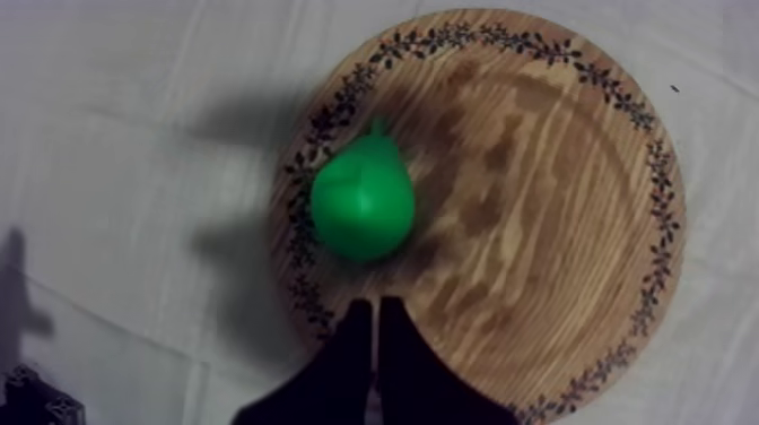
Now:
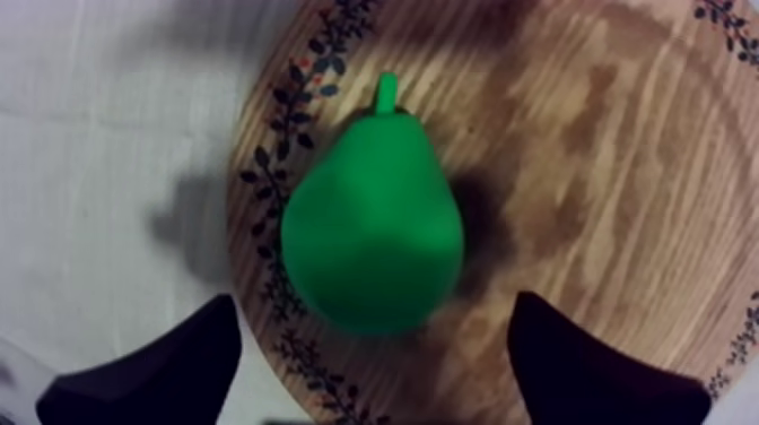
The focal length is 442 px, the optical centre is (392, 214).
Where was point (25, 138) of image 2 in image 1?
[124, 133]
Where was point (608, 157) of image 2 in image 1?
[516, 173]
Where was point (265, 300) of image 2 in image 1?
[289, 252]
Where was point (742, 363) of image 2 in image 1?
[644, 335]
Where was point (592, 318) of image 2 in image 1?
[510, 284]
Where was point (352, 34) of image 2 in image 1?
[360, 91]
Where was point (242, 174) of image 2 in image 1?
[286, 168]
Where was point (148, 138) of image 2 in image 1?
[223, 143]
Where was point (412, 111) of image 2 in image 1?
[392, 138]
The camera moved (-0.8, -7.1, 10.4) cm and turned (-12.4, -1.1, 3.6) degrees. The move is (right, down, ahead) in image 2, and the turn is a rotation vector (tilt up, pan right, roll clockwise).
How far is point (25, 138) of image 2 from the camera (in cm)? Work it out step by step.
Same point in image 1: (124, 133)
Lens distortion: too large to triangulate
Depth by eye ≈ 18.0 cm
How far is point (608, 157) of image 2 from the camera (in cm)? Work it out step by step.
Same point in image 1: (516, 173)
Lens distortion: too large to triangulate
Depth by eye ≈ 17.6 cm
